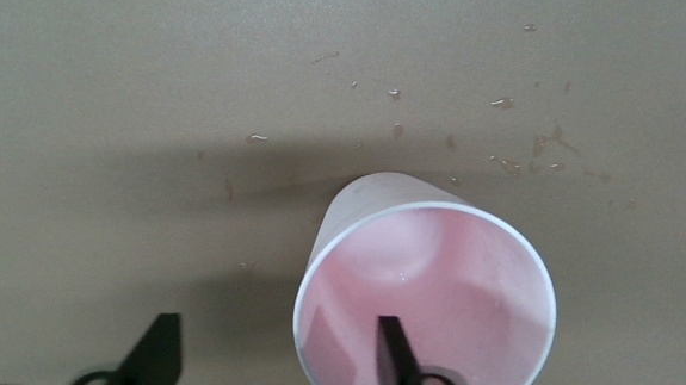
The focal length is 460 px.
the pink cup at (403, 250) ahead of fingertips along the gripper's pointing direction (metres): 0.054
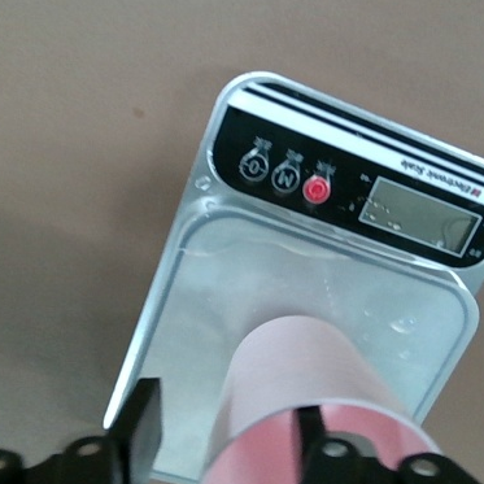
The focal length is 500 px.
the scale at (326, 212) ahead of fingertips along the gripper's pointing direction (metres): 0.065
